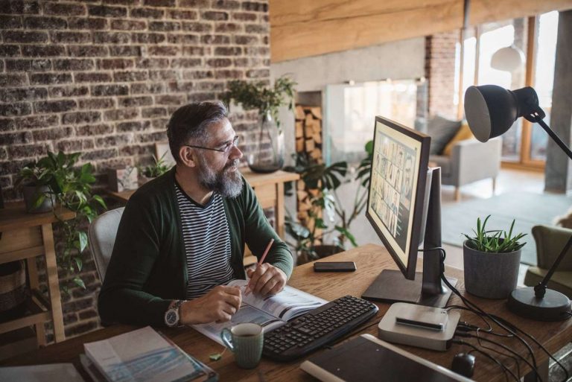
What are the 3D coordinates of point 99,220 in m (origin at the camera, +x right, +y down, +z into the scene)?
(-0.63, 0.10, 1.69)

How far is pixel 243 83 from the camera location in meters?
3.38

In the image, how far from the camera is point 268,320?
4.46ft

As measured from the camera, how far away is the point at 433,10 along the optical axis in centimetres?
453

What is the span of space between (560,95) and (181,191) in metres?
5.85

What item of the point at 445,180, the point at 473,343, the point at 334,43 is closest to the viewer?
the point at 473,343

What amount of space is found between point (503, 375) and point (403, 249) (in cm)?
39

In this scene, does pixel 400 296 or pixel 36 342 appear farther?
pixel 36 342

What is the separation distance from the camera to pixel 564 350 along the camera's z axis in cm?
240

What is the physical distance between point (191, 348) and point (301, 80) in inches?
118

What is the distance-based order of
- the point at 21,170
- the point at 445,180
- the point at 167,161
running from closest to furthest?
the point at 21,170
the point at 167,161
the point at 445,180

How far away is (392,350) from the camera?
1.13m

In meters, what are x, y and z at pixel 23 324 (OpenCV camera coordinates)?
(-1.31, 0.67, 2.50)

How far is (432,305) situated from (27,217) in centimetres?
198

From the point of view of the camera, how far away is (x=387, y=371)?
1.05 m

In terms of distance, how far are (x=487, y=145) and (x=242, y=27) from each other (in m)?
4.04

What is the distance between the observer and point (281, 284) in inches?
59.7

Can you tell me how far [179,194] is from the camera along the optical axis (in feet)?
5.73

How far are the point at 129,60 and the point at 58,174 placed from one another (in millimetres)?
895

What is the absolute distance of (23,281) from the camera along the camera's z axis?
2.62m

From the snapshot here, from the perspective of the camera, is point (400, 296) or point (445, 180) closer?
point (400, 296)

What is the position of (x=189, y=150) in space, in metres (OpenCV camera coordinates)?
(-0.34, -0.15, 1.78)

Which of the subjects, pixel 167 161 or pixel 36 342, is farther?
pixel 167 161
